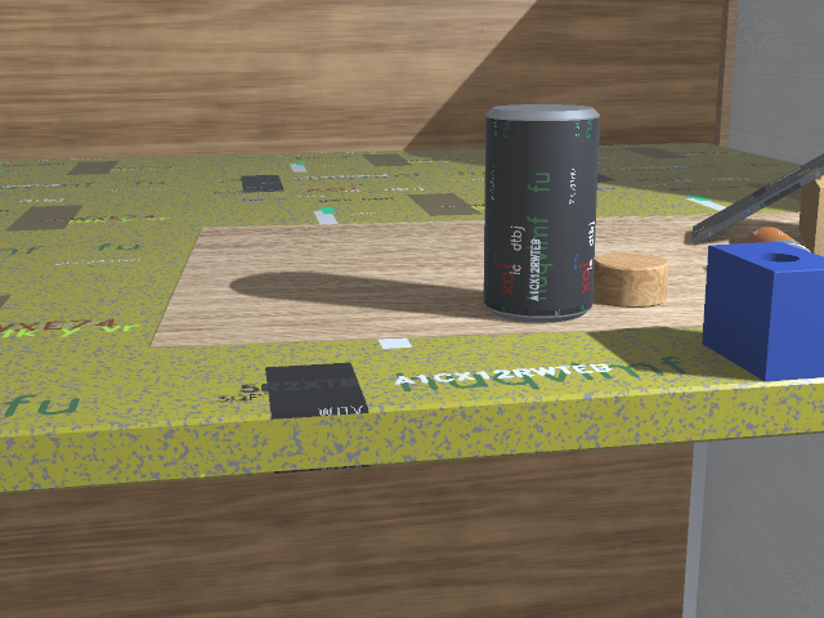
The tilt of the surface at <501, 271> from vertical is 0°.
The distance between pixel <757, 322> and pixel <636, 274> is 13.3 cm.
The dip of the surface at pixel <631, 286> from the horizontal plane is 90°.
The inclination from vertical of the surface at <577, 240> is 0°.
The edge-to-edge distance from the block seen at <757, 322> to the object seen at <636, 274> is 7.6 cm.
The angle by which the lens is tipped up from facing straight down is 75°.
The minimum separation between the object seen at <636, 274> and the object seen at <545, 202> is 1.1 cm.
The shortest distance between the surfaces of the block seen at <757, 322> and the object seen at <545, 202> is 7.5 cm.
